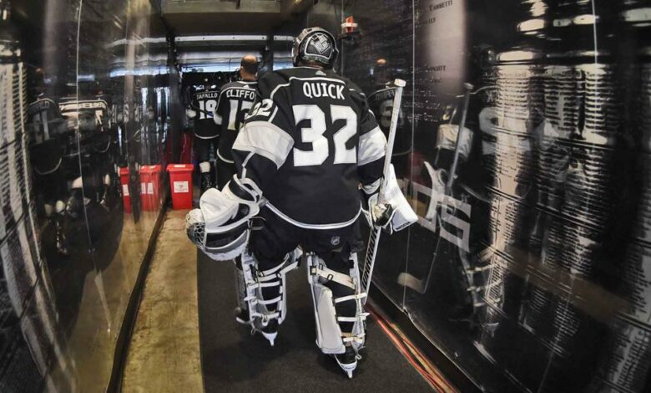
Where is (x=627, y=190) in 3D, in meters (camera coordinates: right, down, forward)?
(0.79, -0.02, 1.10)

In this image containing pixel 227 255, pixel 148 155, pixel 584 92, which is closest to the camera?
pixel 584 92

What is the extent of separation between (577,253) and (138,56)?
3.06 meters

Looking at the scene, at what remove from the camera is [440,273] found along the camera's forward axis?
81.5 inches

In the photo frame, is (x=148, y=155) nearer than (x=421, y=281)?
No

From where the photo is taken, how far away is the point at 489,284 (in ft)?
5.56

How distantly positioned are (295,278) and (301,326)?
67 cm

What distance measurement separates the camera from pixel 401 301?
2537 mm

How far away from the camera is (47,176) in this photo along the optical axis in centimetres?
112

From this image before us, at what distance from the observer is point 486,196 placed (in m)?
1.67

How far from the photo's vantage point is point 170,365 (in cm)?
215

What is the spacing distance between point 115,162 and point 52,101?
3.57ft

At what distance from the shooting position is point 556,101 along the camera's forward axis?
1.28 metres

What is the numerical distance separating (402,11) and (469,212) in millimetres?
1193

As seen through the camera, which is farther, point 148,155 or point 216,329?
point 148,155

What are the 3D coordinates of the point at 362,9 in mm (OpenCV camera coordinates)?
(249, -1250, 2822)

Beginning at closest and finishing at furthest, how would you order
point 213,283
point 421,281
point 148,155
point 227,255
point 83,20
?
point 83,20 < point 227,255 < point 421,281 < point 213,283 < point 148,155

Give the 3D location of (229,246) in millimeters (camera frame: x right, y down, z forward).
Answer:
(-428, 222, 1885)

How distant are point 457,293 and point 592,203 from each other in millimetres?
849

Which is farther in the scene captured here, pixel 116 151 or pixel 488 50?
pixel 116 151

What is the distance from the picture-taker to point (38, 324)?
1.01m

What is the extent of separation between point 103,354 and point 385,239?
5.69 feet

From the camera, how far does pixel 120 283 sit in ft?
7.34
